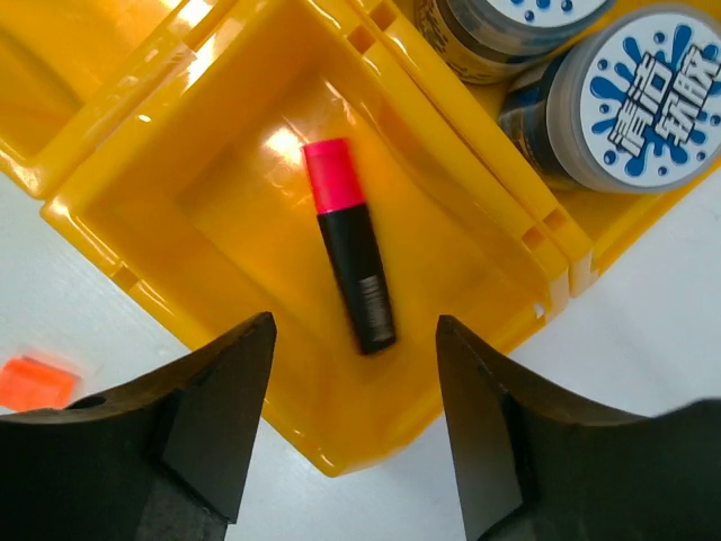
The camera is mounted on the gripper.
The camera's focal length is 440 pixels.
How far is pixel x=546, y=340 beyond pixel x=514, y=325 as seen from the camera?
Answer:
approximately 1.9 in
How far is pixel x=241, y=212 beyond pixel x=388, y=99 as seen from the camera?
Answer:
approximately 3.0 in
How far is pixel x=269, y=74 beyond pixel x=249, y=409 as seen from the camera?
Answer:
approximately 2.1 in
depth of pixel x=545, y=85
Answer:
approximately 6.7 in
